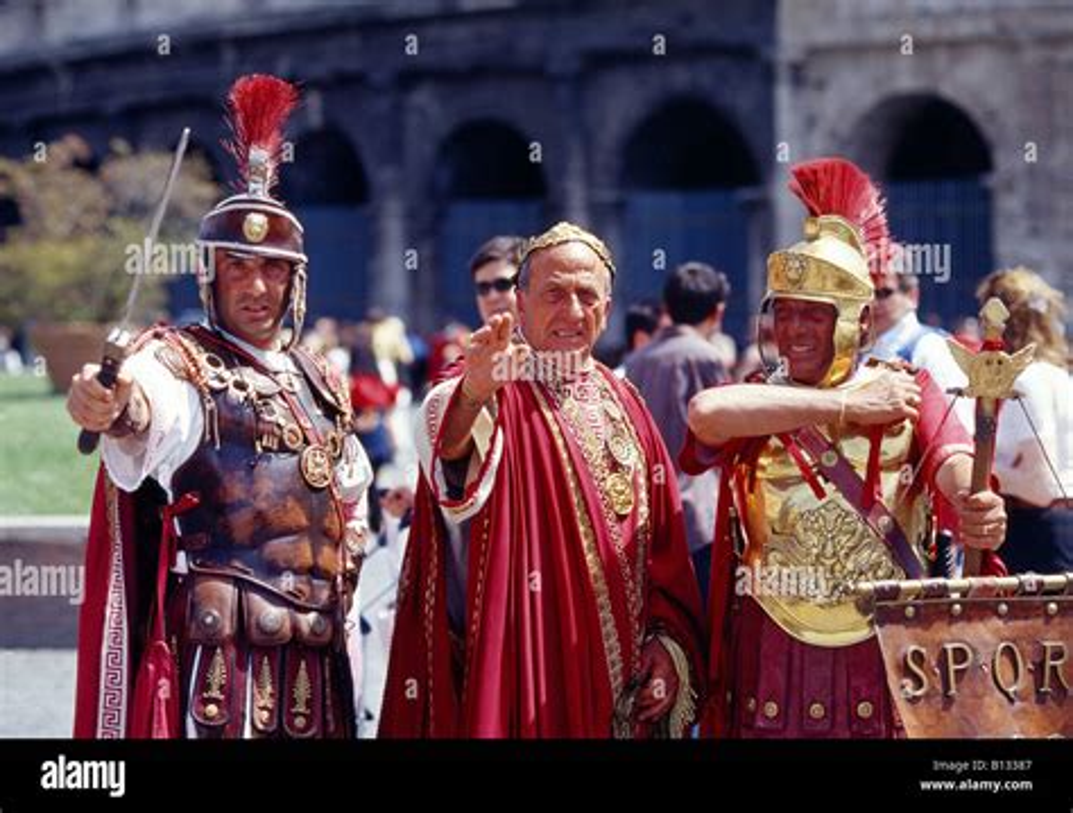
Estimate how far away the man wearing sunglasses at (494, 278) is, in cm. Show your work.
Opposite edges: (499, 235), (485, 322)
True size ≈ 29.6 cm
Apparent size = √((499 - 485)² + (322 - 235)²) = 88 px
Focal length ≈ 2300 px
Distance from the camera = focal length × true size / apparent size = 2300 × 29.6 / 88 = 773.6 cm
